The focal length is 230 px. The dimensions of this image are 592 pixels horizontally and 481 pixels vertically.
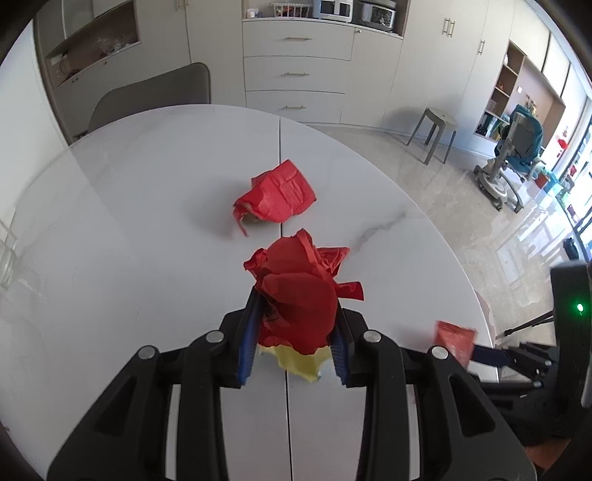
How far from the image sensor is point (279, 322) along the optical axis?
0.332 feet

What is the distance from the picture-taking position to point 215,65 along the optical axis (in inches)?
49.32

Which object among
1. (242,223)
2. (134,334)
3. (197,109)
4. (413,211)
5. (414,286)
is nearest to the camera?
(134,334)

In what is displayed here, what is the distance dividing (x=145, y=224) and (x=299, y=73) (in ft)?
5.58

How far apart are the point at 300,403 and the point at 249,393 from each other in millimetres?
43

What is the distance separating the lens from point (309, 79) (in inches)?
56.09

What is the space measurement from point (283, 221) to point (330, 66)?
1718 mm

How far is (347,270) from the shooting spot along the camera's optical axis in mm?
221

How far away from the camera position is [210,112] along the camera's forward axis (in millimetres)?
407

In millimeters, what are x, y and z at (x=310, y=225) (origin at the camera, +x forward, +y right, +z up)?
(250, 21, 17)

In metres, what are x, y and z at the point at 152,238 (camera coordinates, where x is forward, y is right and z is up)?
(0.232, -0.164, 0.004)

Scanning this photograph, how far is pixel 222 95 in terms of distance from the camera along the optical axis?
58.27 inches

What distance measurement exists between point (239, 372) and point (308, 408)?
0.432ft

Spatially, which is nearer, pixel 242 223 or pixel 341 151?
pixel 242 223

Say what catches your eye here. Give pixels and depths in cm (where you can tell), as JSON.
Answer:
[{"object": "grey chair", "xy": [155, 93], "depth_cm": 44.3}, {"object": "crumpled red paper wad", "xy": [300, 296], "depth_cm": 9.3}, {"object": "stool", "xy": [437, 133]}, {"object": "flattened red wrapper", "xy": [276, 196], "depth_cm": 23.0}, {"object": "table", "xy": [130, 229], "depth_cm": 23.7}]

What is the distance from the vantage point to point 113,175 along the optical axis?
11.67 inches

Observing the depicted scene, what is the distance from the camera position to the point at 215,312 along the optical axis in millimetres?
192

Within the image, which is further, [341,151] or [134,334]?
[341,151]
